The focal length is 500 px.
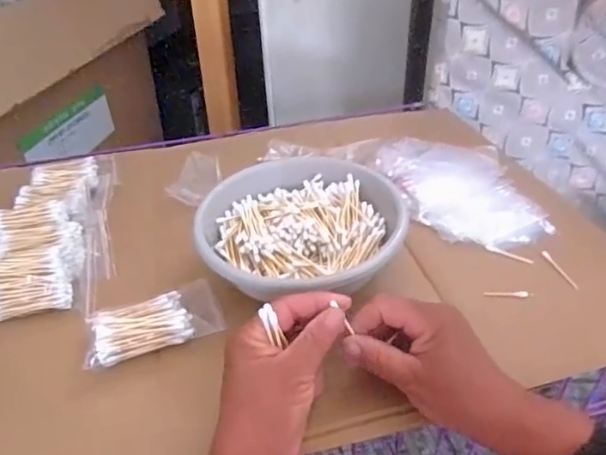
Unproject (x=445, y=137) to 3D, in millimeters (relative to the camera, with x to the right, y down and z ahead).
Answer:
(203, -128, 717)

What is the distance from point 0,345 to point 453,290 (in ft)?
1.362

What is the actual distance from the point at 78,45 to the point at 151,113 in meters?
0.324

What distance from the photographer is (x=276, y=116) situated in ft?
4.053

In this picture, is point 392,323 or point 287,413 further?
point 392,323

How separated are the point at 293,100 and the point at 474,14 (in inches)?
21.57

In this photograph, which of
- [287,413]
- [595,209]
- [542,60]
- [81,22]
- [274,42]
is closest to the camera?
[287,413]

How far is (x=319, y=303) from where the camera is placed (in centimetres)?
35.7

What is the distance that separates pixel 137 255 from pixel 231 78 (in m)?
0.931

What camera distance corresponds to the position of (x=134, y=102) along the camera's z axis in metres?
1.255

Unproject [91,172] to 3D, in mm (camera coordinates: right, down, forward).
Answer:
(-260, -67, 616)

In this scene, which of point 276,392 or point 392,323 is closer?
point 276,392

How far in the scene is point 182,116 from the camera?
1.415 metres

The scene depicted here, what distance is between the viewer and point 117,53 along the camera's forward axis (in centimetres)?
115.0

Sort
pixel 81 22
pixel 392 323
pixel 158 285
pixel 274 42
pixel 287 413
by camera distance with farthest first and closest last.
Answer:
pixel 274 42
pixel 81 22
pixel 158 285
pixel 392 323
pixel 287 413

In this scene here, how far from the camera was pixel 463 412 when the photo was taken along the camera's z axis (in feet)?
1.066

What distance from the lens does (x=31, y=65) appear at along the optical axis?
0.956m

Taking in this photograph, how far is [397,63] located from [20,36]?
2.464 feet

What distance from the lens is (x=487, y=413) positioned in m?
0.321

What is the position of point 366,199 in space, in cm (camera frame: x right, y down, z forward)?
(6.4, -2.8, 50.7)

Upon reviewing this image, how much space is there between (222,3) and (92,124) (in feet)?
1.426

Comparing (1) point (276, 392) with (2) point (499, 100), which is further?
(2) point (499, 100)

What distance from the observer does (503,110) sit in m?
0.800
